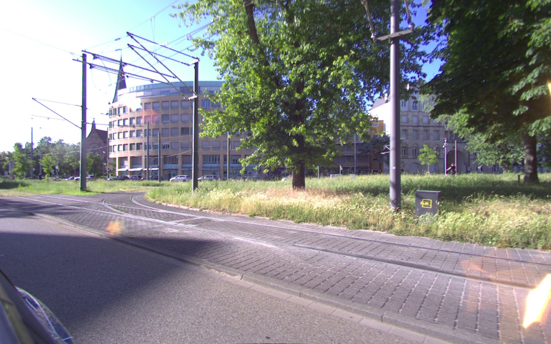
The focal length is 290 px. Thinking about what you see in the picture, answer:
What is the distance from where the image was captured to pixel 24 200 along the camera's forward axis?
17576 mm

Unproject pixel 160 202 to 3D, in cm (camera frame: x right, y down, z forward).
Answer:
(-551, 154, 1431)

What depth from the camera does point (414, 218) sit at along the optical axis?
7.27 metres

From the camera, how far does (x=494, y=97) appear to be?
31.2 feet

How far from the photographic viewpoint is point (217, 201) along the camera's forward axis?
11756 millimetres

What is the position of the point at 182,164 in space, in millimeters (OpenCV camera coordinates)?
(-23363, -1730, 75523)

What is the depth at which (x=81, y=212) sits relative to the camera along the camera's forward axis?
11237 millimetres

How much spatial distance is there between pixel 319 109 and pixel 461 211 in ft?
18.5

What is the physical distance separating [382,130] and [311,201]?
3.31 meters

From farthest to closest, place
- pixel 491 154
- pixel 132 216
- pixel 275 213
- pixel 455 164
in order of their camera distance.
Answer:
pixel 491 154, pixel 455 164, pixel 132 216, pixel 275 213

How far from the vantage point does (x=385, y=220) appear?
7.64 metres

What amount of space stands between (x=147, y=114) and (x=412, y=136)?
69984 millimetres

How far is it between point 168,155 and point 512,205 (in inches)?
2985

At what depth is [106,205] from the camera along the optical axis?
14.0 m

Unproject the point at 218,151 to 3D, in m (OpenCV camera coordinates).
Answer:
(-13.69, -4.94, 74.80)

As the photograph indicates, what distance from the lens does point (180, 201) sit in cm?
1337

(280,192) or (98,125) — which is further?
(98,125)

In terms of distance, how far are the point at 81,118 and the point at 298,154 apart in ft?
69.9

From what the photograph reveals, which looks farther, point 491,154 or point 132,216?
point 491,154

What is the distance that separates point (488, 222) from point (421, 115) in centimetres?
7524

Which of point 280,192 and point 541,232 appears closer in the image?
point 541,232

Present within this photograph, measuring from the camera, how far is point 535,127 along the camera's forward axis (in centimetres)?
835

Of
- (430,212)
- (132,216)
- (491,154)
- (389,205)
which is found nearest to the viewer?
(430,212)
